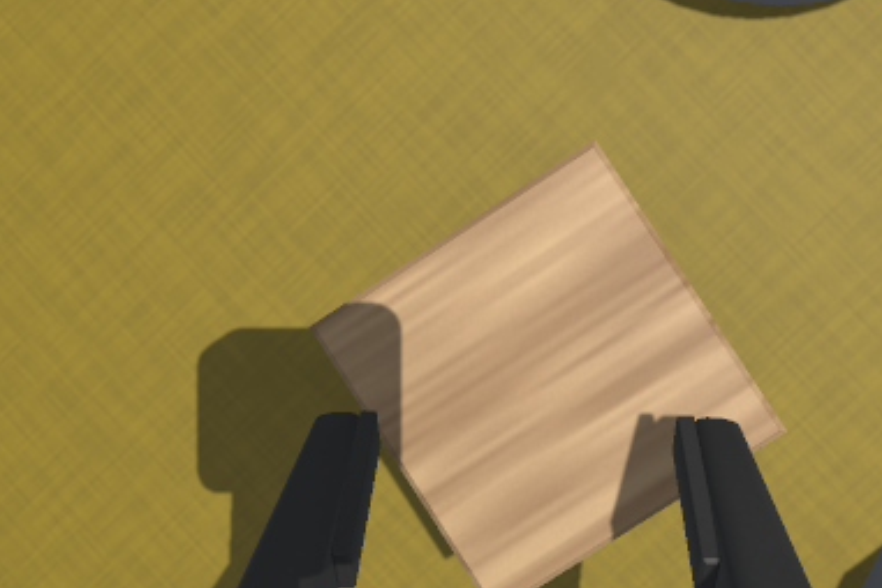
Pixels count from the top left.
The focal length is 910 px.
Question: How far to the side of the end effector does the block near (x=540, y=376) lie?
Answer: Right 0.2 cm.

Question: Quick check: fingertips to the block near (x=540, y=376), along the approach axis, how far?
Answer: 1.5 cm.

